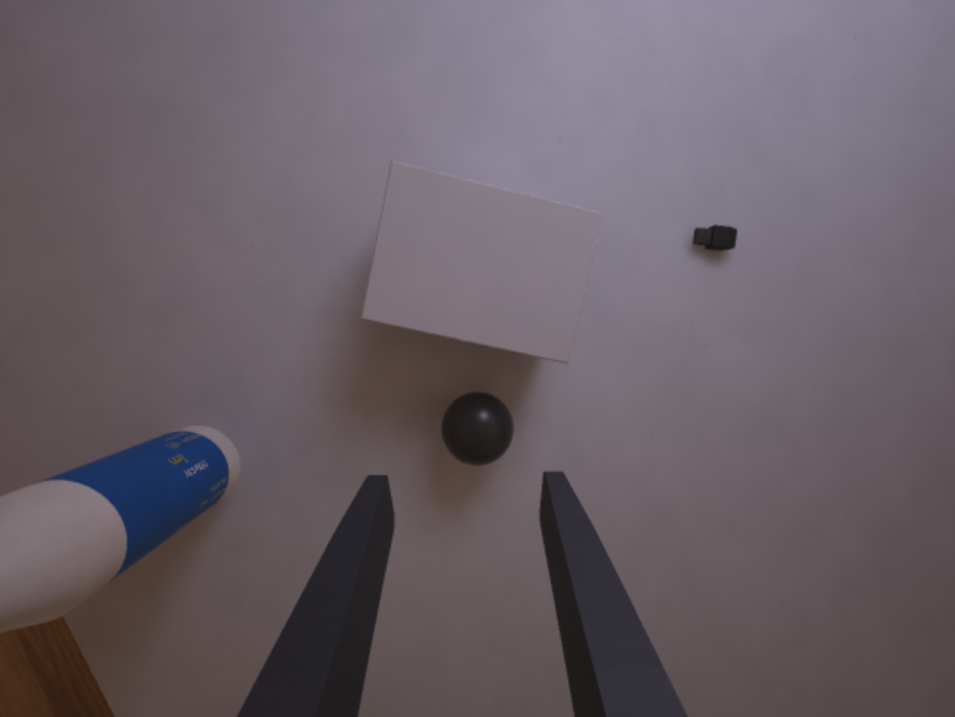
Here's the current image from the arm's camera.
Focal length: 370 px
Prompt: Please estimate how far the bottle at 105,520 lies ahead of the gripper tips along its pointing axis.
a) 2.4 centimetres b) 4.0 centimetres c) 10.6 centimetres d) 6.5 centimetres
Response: d

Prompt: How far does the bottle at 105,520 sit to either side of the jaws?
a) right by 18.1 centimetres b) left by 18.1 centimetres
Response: b

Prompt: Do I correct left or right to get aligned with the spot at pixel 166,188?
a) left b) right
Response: a

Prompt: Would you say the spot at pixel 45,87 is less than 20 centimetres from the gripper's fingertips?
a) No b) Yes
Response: a

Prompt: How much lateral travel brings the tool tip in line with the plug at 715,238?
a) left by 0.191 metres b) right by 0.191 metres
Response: b

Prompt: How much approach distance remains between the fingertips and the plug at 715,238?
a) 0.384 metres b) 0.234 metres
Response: b

